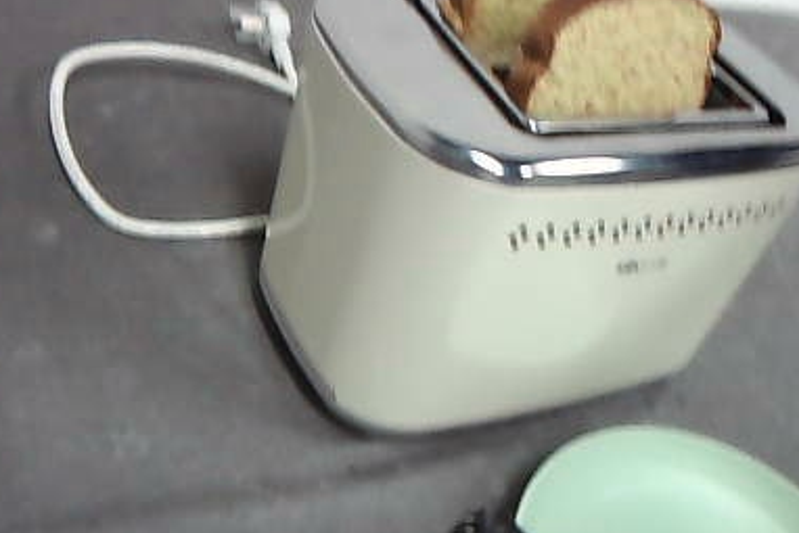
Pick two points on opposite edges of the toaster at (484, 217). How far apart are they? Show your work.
Actual size ≈ 24.6 cm
Opposite edges: (278, 189), (760, 255)
Size in pixels = √((760 - 278)² + (255 - 189)²) = 486 px
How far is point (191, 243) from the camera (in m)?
0.538
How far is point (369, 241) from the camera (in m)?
0.396
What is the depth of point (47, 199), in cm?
52.7
